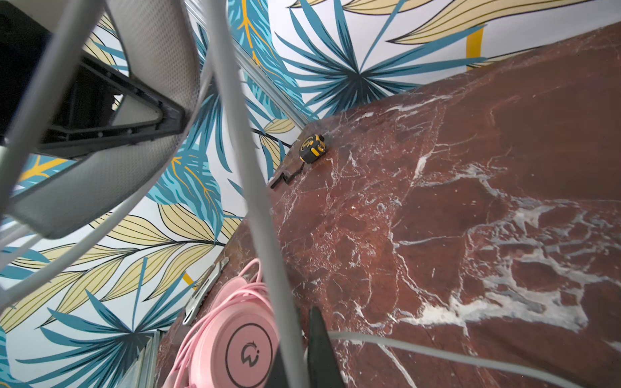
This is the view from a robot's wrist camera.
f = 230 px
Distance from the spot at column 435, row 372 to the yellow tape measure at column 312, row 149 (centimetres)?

Roughly 39.9 centimetres

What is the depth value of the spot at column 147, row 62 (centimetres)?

Roughly 13.3 centimetres

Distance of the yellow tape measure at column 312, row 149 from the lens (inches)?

Roughly 19.6 inches

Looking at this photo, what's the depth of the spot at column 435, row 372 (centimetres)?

Roughly 17.2 centimetres

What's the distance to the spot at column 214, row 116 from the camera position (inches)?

Roughly 25.5 inches

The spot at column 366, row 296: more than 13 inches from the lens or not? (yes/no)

No

